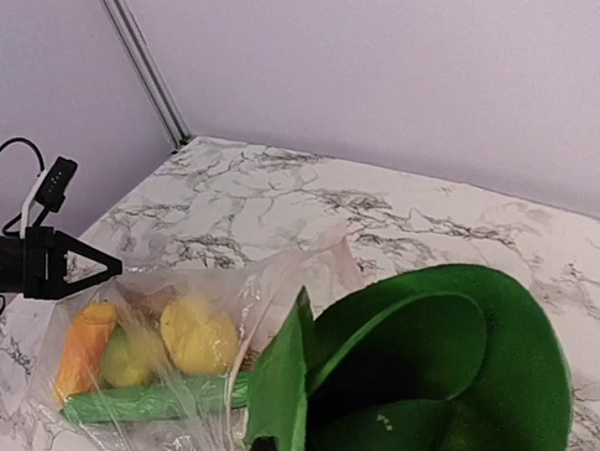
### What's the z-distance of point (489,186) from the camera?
About 460 mm

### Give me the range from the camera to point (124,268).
About 529 mm

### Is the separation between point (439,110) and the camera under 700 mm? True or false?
True

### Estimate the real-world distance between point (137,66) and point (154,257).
About 402 mm

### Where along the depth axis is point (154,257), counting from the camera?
About 528 mm

